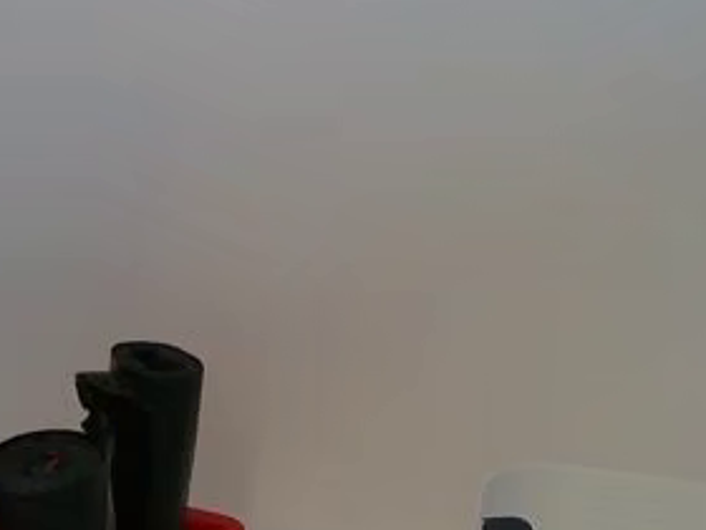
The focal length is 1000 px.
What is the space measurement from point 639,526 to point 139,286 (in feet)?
0.960

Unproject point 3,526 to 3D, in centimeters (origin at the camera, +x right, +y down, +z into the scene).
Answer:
(-12.2, 9.1, 33.7)

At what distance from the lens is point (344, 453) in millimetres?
579

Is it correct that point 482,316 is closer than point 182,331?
Yes

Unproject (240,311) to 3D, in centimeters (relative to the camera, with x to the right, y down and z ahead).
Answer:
(-6.4, 2.6, 56.1)

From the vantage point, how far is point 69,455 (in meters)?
0.353

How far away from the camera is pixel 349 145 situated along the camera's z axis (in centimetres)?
51.3

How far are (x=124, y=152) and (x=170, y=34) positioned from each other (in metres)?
0.072

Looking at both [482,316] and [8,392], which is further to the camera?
[8,392]

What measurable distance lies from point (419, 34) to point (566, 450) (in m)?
0.236

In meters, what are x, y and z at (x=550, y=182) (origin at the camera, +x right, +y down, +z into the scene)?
(0.096, -0.040, 0.499)

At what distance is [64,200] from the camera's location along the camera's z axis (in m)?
0.558

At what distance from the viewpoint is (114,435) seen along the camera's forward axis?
422 mm

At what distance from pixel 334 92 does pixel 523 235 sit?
12.0cm

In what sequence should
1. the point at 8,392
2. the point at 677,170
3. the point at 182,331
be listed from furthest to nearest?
the point at 8,392 → the point at 182,331 → the point at 677,170

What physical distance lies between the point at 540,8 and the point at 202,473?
1.094 ft

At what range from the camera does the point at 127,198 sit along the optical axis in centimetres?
54.9

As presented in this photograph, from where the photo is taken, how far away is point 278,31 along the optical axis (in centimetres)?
50.0

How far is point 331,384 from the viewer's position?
56.6 centimetres

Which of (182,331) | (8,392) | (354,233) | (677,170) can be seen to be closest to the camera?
(677,170)

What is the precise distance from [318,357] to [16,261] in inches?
7.48

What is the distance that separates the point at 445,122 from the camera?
0.499 metres

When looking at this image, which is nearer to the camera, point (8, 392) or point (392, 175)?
point (392, 175)
